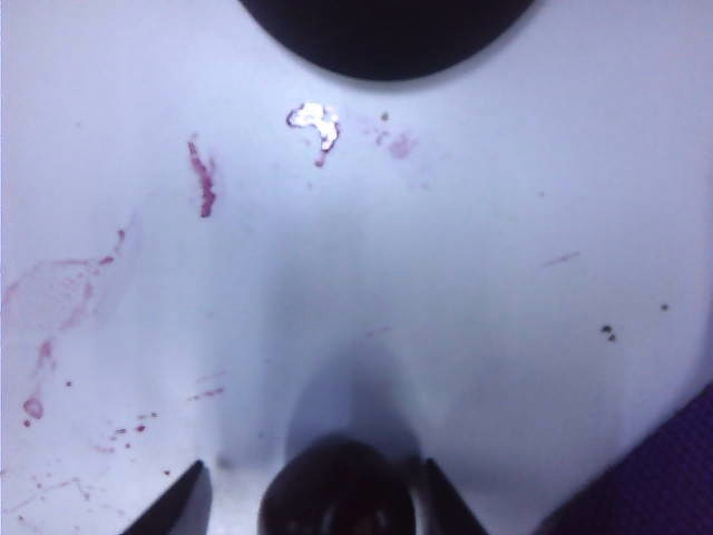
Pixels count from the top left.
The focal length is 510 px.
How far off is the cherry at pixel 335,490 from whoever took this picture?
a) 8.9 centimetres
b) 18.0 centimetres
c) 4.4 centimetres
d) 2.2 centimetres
a
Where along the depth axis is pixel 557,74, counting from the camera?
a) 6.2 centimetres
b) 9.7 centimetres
b
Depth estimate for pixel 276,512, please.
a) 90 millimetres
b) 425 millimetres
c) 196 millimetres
a
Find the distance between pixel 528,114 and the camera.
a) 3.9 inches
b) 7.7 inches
a
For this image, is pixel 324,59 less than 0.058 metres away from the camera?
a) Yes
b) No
b
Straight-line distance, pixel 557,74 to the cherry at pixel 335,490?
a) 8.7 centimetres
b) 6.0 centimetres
a
